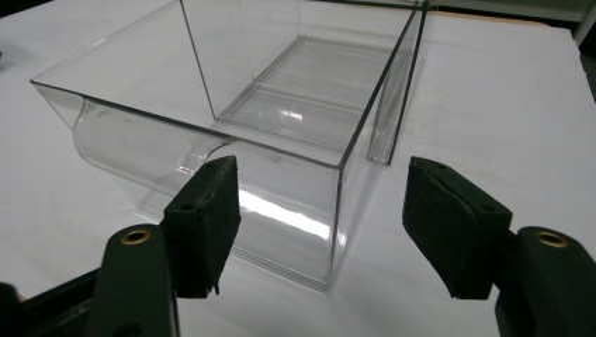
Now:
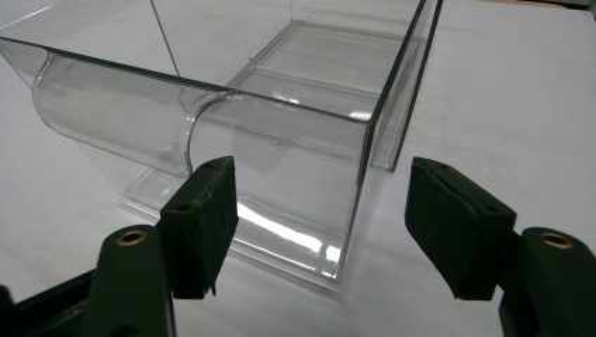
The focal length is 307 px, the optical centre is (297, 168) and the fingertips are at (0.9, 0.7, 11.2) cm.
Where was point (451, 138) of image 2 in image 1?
[441, 138]
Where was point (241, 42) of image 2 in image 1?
[245, 61]
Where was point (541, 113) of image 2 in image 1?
[521, 117]
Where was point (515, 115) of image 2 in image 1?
[497, 119]
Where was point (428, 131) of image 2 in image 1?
[420, 132]
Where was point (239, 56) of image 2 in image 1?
[243, 75]
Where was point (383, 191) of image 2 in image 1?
[379, 181]
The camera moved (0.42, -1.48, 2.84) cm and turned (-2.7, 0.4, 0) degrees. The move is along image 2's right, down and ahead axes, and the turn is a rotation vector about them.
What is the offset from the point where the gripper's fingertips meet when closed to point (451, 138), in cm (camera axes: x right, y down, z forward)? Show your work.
In image 1: (441, 138)
Lens distortion: small
Without the rotation = (441, 138) rotated by (2.7, -0.4, 0) degrees = (439, 123)
Shift in y = 123 - 138 = -15 px
Pixels from centre = 123 - 168 = -45 px
Depth = (focal length * move down - pixels from centre * move ahead) / shift = (307 * (-1.48) - (-45) * 2.84) / (-15) = (-454.36 - (-127.8)) / (-15) = -326.56 / (-15) = 21.8 cm
Right of the camera = (x - centre x) * depth / focal length = (451 - 297) * 21.8 / 307 = 10.9 cm
Down from the camera = (y - centre y) * depth / focal length = (138 - 168) * 21.8 / 307 = -2.1 cm
From the fingertips = (right, down, depth) - fingertips = (10.9, -2.1, 21.8) - (0.9, 0.7, 11.2) = (10.0, -2.8, 10.6) cm
Would closing now pinch that exact spot? no
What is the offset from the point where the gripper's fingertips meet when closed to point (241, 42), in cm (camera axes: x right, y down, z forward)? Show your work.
In image 1: (245, 61)
Lens distortion: small
Without the rotation = (245, 61) rotated by (2.7, -0.4, 0) degrees = (242, 44)
Shift in y = 44 - 42 = 2 px, too small to triangulate
Depth by eye: about 27.0 cm
Right of the camera = (x - centre x) * depth / focal length = (241 - 297) * 27.0 / 307 = -4.9 cm
Down from the camera = (y - centre y) * depth / focal length = (42 - 168) * 27.0 / 307 = -11.1 cm
From the fingertips = (right, down, depth) - fingertips = (-4.9, -11.1, 27.0) - (0.9, 0.7, 11.2) = (-5.8, -11.8, 15.8) cm
Would closing now pinch that exact spot? no
